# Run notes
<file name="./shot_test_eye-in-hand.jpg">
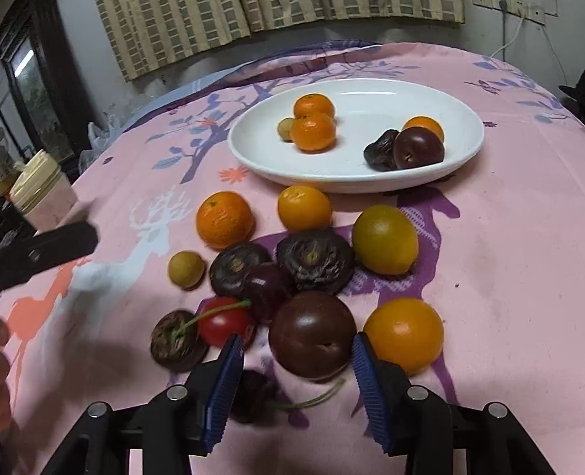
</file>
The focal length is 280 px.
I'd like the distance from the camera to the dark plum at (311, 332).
0.113 metres

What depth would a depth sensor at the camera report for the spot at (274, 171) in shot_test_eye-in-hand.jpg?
0.198 metres

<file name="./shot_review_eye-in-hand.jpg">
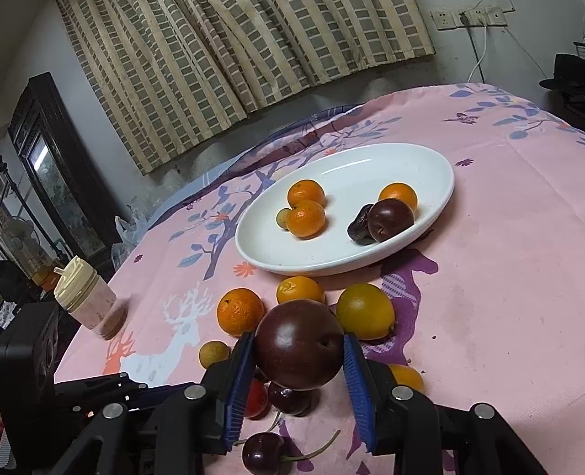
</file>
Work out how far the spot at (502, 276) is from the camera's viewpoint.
0.163 metres

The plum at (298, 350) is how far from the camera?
0.108 metres

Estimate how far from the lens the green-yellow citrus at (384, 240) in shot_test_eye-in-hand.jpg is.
0.145 metres

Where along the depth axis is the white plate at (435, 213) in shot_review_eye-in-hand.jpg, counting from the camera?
0.206 metres

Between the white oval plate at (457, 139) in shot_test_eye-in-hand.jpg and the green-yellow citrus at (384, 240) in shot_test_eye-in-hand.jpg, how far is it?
0.174 metres

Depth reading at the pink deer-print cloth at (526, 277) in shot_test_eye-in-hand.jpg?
0.131 metres

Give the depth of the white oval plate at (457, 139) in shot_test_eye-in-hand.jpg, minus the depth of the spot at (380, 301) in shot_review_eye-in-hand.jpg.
0.060 metres

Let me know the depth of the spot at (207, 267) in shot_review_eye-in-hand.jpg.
0.373 metres

